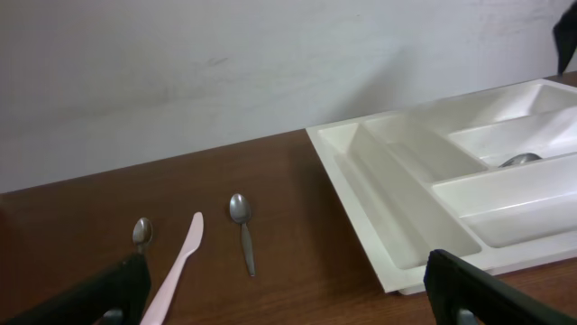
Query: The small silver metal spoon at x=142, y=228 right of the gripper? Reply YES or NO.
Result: NO
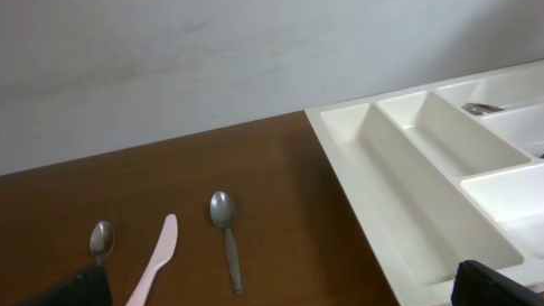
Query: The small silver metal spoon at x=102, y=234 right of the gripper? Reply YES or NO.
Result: NO
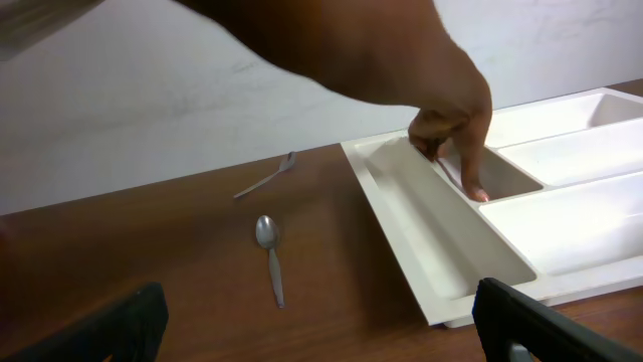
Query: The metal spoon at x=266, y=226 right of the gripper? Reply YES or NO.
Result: NO
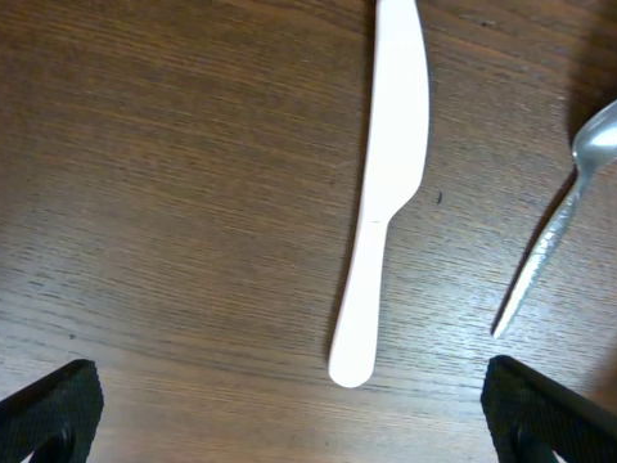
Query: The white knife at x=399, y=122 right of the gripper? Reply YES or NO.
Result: YES
